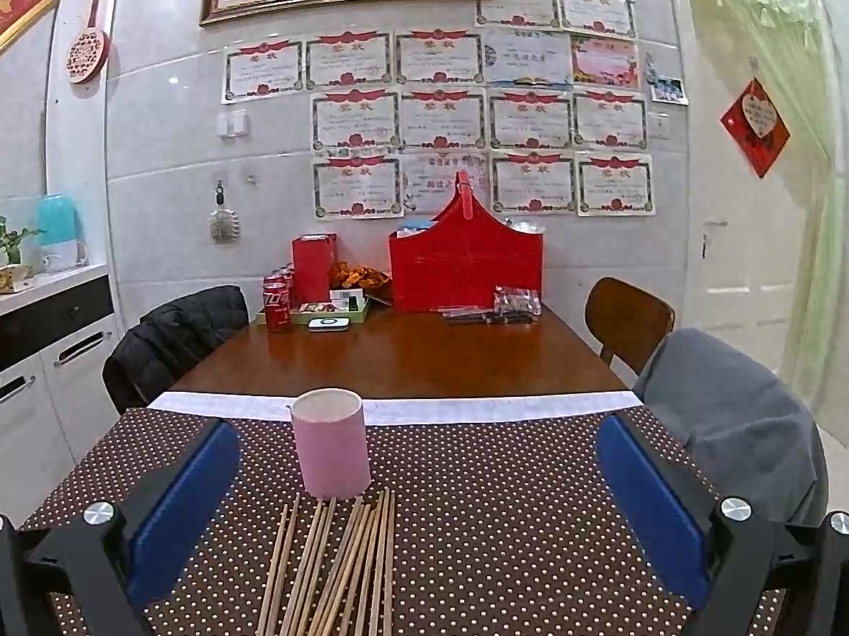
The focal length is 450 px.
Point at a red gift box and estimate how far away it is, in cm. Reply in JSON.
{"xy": [452, 263], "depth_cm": 118.1}
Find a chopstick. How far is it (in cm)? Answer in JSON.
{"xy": [272, 568], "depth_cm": 35.0}
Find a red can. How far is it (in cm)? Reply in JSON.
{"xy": [277, 289], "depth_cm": 107.8}
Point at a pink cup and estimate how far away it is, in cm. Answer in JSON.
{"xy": [329, 426], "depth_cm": 44.0}
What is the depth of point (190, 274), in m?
1.413
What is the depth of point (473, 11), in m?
1.201
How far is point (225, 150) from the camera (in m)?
1.314
